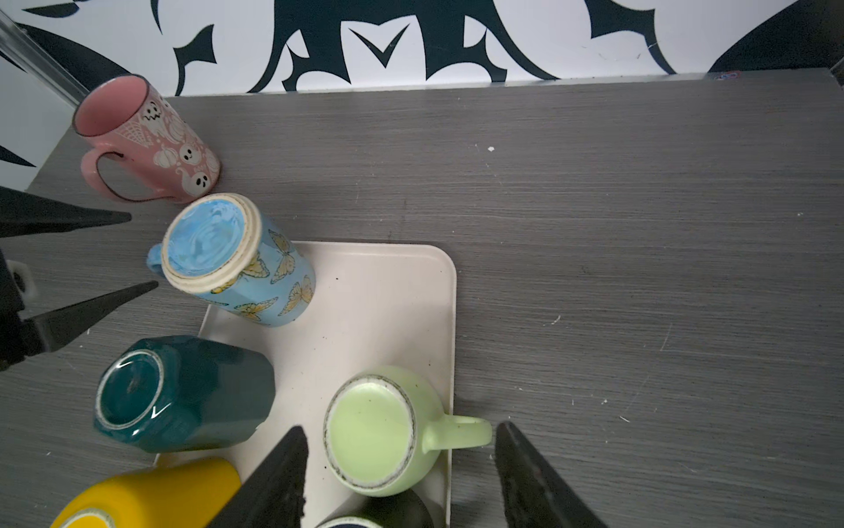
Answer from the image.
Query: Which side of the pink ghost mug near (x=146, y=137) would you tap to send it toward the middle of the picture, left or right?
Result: left
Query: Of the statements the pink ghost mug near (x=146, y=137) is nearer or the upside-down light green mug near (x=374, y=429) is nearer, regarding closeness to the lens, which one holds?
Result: the upside-down light green mug is nearer
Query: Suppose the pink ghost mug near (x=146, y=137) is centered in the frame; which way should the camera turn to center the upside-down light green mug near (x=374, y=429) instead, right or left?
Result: right
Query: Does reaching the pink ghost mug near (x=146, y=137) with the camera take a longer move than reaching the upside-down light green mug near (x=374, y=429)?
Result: yes
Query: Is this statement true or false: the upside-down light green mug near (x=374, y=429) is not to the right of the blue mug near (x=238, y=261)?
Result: false
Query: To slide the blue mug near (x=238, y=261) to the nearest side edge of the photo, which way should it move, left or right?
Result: left
